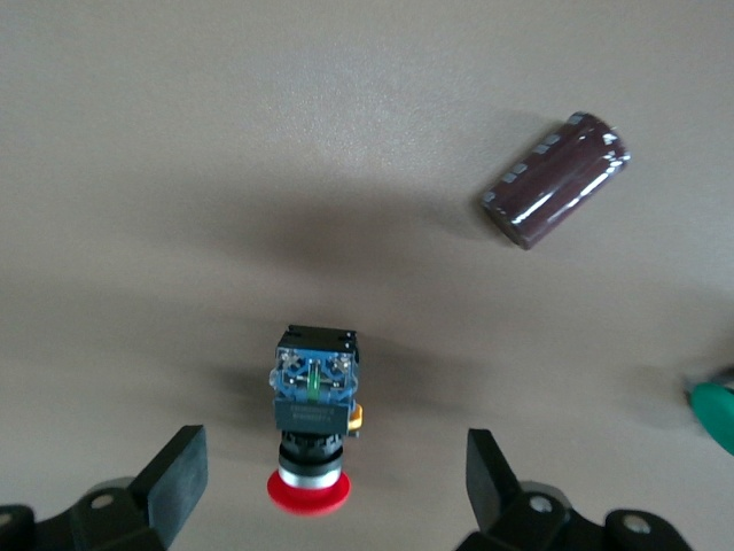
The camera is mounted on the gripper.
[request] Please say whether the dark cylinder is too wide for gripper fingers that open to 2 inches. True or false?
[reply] False.
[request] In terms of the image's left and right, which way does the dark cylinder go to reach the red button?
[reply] left
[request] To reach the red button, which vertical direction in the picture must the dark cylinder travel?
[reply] down
